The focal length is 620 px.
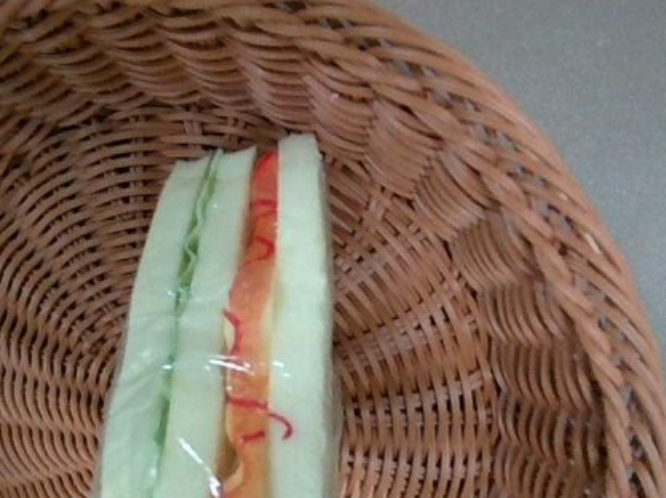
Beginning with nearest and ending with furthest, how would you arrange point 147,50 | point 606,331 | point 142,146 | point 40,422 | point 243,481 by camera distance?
point 243,481, point 606,331, point 147,50, point 142,146, point 40,422

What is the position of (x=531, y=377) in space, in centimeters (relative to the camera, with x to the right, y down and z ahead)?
(5.8, 3.8, 18.3)

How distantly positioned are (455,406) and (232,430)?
9.9 cm

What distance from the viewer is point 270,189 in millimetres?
170

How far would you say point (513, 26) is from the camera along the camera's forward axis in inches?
7.72

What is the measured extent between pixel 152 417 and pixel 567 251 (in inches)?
4.12

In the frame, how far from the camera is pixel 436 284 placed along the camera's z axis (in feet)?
0.647

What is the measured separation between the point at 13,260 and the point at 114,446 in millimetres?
115

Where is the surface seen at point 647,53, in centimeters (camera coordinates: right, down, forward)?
(9.2, -5.7, 19.2)

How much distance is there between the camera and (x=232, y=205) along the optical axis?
0.170 m

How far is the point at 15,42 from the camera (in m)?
0.172

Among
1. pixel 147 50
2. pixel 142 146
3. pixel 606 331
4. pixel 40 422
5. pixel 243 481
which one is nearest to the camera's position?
pixel 243 481

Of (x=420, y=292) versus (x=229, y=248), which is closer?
(x=229, y=248)

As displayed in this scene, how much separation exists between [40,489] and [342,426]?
130mm

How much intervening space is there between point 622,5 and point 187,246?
0.144m

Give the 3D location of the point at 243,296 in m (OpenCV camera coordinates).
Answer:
(-0.022, 0.012, 0.151)

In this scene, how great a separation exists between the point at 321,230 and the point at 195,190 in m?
0.041

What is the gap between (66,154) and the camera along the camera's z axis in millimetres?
208

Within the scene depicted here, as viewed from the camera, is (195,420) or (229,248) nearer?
(195,420)

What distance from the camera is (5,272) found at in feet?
0.714

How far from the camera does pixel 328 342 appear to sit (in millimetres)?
148

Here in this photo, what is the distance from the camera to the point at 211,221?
169 millimetres

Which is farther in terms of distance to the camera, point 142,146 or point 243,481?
point 142,146
